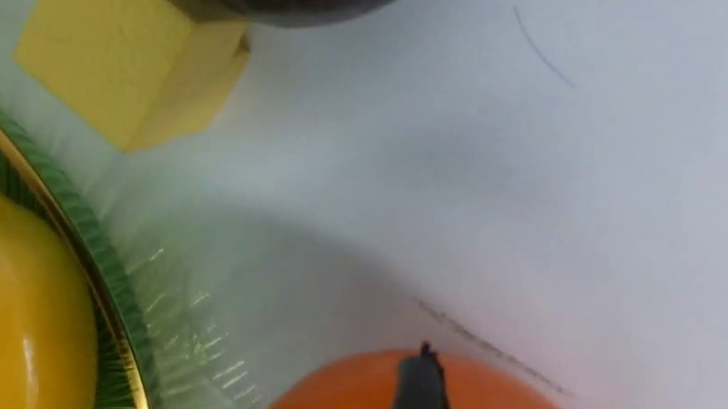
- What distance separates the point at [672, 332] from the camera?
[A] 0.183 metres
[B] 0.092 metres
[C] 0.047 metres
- A
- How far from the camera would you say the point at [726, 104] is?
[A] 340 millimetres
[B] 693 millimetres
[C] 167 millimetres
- C
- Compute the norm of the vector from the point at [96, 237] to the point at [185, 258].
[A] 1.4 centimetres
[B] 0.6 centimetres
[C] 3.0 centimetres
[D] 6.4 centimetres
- C
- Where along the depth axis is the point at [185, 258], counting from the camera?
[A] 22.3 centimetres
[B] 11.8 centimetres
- A
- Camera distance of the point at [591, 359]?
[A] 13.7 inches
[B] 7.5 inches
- B
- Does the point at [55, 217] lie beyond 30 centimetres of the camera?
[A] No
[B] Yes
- A
